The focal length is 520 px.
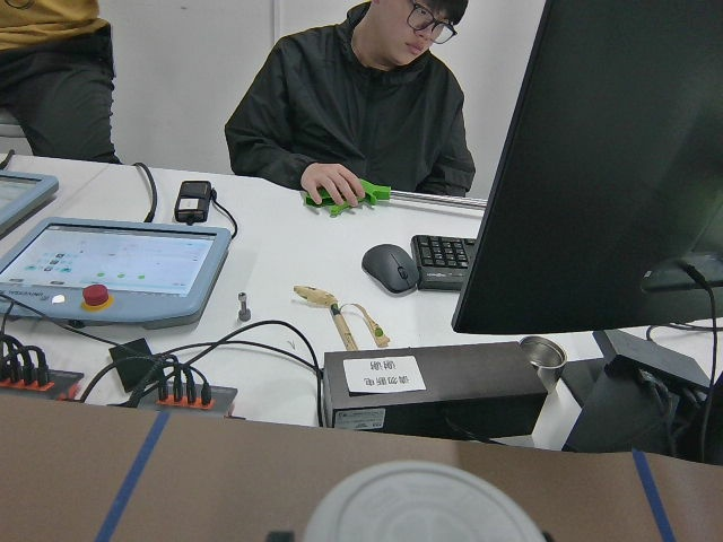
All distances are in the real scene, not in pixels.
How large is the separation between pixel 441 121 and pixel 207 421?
0.945m

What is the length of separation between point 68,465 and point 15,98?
1.213 meters

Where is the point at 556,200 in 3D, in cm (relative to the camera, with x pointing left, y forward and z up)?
(-15.6, 42.1, 5.6)

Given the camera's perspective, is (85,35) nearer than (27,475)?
No

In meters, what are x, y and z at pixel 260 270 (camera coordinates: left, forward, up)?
(0.157, 0.800, -0.002)

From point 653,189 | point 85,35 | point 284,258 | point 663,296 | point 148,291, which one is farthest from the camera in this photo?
point 85,35

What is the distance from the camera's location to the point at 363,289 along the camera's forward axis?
0.779m

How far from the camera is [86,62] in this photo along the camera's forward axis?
1.323 m

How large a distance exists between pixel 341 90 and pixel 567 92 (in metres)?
0.820

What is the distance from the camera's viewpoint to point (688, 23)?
0.350 metres

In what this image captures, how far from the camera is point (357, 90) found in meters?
1.127

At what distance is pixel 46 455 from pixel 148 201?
0.631m

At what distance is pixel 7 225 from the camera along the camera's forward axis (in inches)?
32.20

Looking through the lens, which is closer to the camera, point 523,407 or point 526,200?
point 526,200

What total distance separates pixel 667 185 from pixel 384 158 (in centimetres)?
78.6

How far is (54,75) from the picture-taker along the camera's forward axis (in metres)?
1.258

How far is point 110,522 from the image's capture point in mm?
361

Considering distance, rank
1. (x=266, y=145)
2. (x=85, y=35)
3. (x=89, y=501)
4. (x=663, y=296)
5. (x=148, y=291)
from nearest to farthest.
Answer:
(x=89, y=501), (x=663, y=296), (x=148, y=291), (x=266, y=145), (x=85, y=35)

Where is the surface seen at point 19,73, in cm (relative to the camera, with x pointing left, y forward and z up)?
(83.0, 125.6, 47.3)

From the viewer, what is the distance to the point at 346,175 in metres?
0.992

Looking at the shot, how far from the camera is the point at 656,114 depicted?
1.269 feet

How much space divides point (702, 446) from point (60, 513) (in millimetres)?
564
